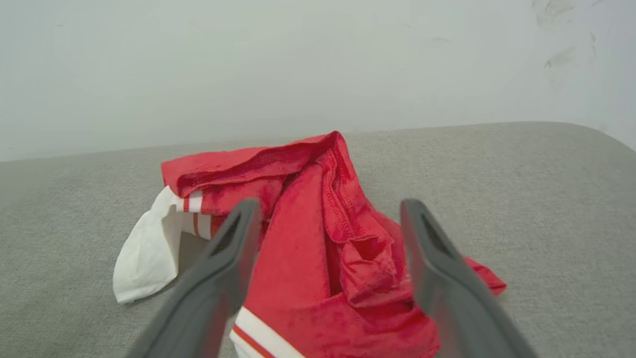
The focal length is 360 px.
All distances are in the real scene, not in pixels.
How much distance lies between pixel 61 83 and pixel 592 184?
2.821ft

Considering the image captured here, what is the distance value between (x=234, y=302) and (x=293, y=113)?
0.62 meters

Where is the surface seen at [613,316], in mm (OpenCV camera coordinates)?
(198, 92, 221)

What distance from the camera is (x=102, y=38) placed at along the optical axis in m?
0.62

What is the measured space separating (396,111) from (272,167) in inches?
17.29

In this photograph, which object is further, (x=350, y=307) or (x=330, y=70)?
(x=330, y=70)

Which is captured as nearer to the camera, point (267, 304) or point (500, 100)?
point (267, 304)

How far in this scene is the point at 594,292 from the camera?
0.24 meters

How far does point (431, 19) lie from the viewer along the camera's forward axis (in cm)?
57.0

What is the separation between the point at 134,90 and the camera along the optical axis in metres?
0.68

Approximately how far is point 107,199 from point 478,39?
0.59 m

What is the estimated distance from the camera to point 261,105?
674 mm

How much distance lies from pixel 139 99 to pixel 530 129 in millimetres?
669

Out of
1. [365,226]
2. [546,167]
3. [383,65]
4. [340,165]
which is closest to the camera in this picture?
[365,226]

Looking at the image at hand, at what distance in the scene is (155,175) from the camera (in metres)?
0.43

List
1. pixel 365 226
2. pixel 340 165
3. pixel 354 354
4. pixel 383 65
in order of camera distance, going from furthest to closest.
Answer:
pixel 383 65 → pixel 340 165 → pixel 365 226 → pixel 354 354

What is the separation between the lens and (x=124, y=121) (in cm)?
71.4

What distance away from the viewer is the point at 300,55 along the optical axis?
0.62 metres

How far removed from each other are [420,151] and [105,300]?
1.142 ft

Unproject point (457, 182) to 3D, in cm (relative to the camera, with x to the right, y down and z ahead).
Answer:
(14.0, 0.3, 35.2)

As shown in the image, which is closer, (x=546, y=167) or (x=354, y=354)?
(x=354, y=354)

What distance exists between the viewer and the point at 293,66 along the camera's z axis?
0.63m

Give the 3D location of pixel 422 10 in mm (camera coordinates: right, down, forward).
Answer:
(167, -271, 564)
